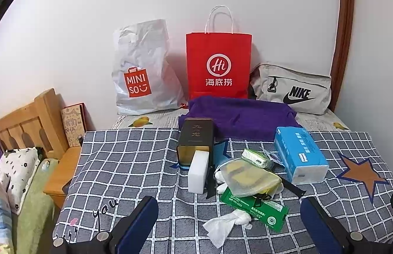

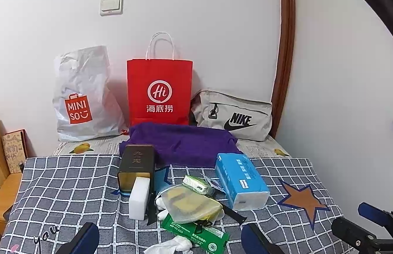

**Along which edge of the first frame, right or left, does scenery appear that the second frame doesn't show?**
left

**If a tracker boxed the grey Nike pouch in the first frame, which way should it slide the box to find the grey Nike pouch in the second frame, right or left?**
left

